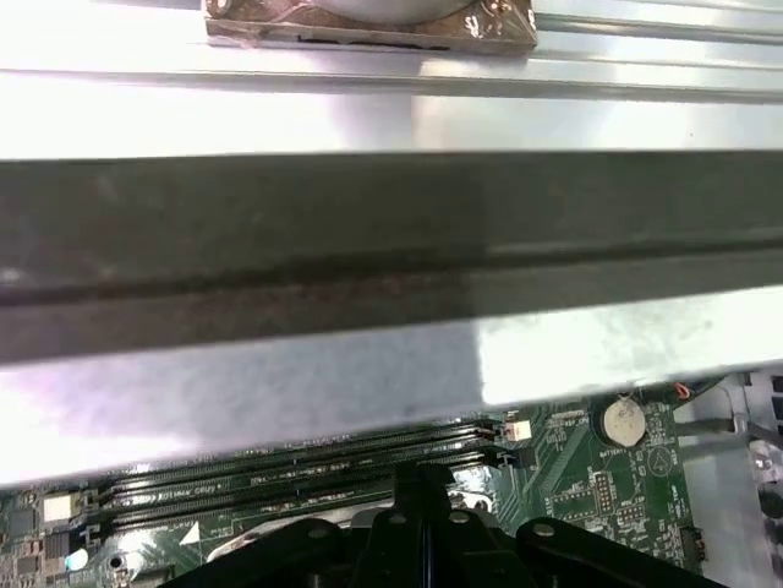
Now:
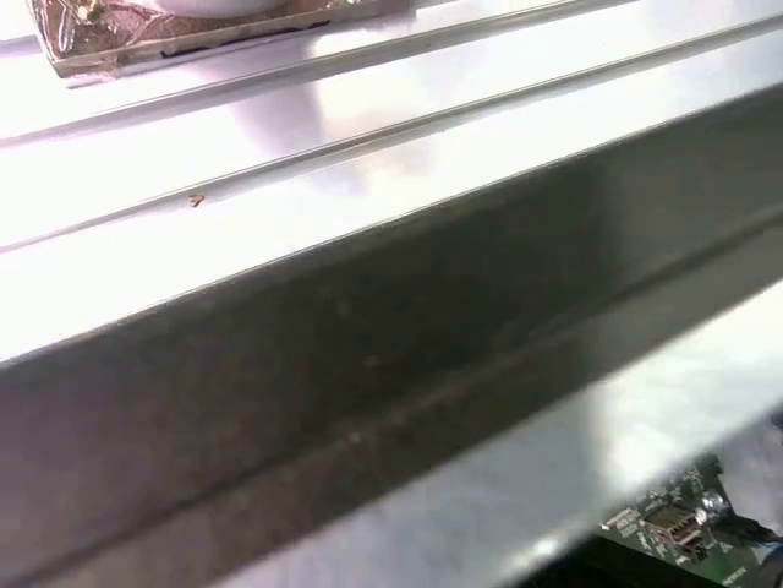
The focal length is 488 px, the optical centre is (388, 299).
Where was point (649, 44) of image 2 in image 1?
[733, 145]
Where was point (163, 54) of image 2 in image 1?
[299, 38]
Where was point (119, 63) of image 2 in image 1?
[259, 35]
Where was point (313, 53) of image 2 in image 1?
[422, 71]
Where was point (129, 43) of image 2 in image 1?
[274, 21]
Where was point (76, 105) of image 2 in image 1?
[213, 61]
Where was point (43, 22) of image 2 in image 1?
out of view
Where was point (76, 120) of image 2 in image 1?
[210, 73]
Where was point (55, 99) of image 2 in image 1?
[198, 51]
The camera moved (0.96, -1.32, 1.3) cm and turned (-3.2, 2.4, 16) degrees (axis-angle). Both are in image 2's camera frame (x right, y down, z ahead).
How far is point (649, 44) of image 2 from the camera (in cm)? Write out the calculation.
In image 1: (733, 145)
Lens distortion: small
Without the rotation = (733, 145) rotated by (3.2, -2.4, -16) degrees = (653, 32)
Shift in y = 32 - 44 = -12 px
Pixels from centre = 32 - 299 = -267 px
Depth = (focal length × move down - pixels from centre × move ahead) / shift = (488 × (-1.32) - (-267) × 1.3) / (-12) = (-644.16 - (-347.1)) / (-12) = -297.06 / (-12) = 24.8 cm
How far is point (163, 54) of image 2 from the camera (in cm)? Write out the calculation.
In image 1: (299, 38)
Lens distortion: small
Without the rotation = (299, 38) rotated by (3.2, -2.4, -16) degrees = (199, 38)
Shift in x = 199 - 163 = 36 px
Pixels from centre = 199 - 388 = -189 px
Depth = (focal length × move right - pixels from centre × move ahead) / shift = (488 × 0.96 - (-189) × 1.3) / 36 = (468.48 - (-245.7)) / 36 = 714.18 / 36 = 19.8 cm
